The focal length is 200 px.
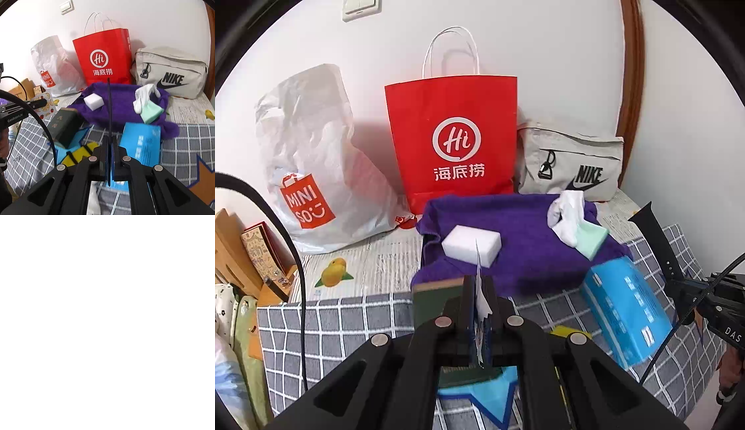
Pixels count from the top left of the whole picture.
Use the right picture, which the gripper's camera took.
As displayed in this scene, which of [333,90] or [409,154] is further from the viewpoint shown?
[409,154]

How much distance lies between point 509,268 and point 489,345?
24.6 cm

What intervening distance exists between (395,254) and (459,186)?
0.18 meters

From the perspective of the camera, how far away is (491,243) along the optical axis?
30.1 cm

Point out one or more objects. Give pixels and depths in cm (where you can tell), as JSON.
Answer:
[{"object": "white sponge", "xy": [471, 244]}, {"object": "red paper bag", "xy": [452, 138], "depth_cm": 33.2}, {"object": "plastic bag", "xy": [315, 155], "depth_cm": 20.8}, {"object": "purple towel", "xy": [523, 232], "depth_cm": 38.0}]

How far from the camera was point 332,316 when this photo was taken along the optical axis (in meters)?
0.22

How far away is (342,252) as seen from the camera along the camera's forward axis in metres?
0.34

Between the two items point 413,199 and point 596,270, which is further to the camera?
point 413,199

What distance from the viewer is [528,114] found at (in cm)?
46.8

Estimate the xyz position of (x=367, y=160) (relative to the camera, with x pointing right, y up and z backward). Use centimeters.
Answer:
(-19.4, 12.2, -30.7)

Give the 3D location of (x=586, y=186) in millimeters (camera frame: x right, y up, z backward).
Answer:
(263, 104, -429)

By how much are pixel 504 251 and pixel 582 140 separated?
32.3cm

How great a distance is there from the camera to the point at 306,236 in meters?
0.28

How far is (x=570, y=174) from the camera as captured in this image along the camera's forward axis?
16.08 inches

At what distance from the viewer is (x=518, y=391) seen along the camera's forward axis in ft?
0.58

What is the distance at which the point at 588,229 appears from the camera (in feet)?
1.09

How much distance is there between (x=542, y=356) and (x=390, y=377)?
5.3 centimetres
